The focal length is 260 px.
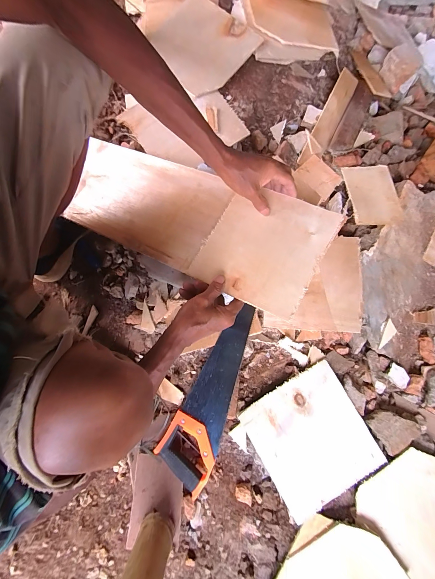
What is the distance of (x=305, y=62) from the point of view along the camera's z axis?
68.0cm

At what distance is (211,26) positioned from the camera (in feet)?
2.07

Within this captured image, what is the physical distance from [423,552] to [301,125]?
93.6 centimetres

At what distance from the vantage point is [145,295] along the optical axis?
1.943 feet

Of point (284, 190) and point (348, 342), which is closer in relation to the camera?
point (284, 190)

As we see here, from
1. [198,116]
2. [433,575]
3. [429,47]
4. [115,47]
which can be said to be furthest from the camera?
[429,47]

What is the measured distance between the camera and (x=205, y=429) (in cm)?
51.5

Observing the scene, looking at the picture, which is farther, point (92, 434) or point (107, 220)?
point (107, 220)

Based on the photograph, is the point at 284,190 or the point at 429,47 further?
the point at 429,47

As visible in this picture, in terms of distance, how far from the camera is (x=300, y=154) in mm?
646

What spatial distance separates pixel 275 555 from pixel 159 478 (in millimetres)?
263

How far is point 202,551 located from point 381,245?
0.74 metres

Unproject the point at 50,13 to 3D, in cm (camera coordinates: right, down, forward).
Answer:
(-17.0, -28.1, 26.1)

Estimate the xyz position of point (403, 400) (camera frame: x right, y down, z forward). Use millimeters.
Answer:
(391, 233, 539)

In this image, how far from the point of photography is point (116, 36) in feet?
0.93

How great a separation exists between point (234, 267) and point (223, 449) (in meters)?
0.39

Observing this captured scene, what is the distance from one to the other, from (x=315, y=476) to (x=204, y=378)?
27.8cm

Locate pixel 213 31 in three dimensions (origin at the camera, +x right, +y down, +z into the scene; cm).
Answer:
(-1.0, -63.8, 63.3)

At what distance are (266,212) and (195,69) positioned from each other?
1.530 ft

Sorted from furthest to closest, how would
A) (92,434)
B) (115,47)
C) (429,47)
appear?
1. (429,47)
2. (115,47)
3. (92,434)

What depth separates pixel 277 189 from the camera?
0.47 meters

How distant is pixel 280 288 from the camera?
407mm

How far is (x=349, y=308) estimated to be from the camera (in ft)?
1.69
